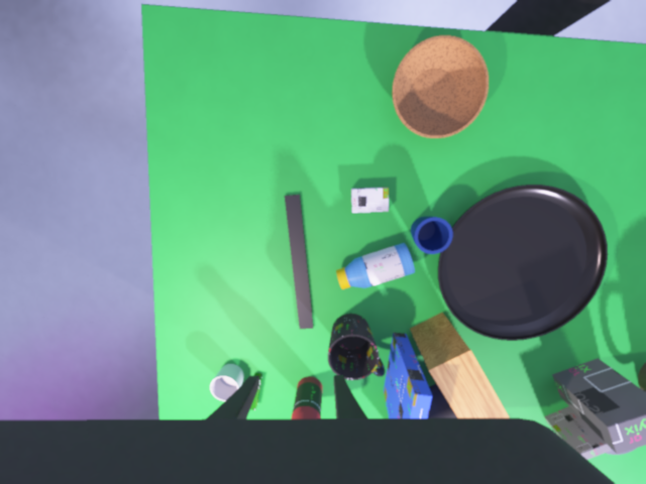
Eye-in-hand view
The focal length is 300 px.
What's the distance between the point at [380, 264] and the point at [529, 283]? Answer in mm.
236mm
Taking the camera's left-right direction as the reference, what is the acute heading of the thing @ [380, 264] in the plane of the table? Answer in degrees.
19°
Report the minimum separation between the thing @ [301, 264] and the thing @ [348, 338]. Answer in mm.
30mm
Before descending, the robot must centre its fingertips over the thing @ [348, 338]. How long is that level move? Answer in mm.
182mm
